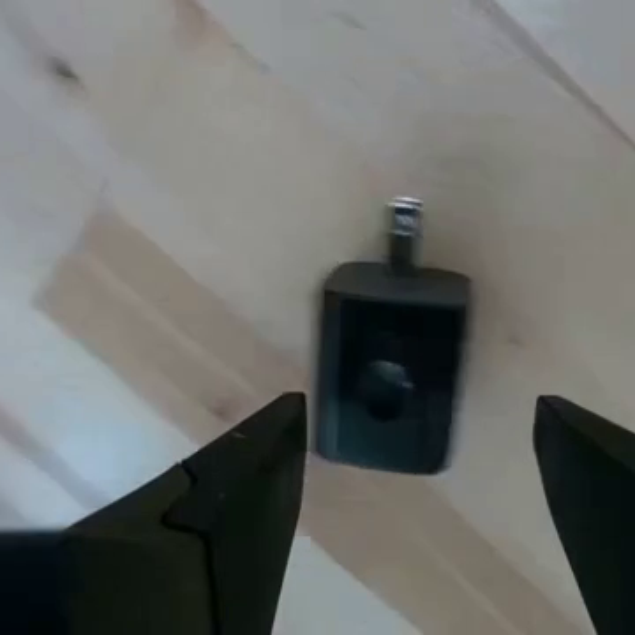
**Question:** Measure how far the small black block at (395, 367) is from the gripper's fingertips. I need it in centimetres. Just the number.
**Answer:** 1.5

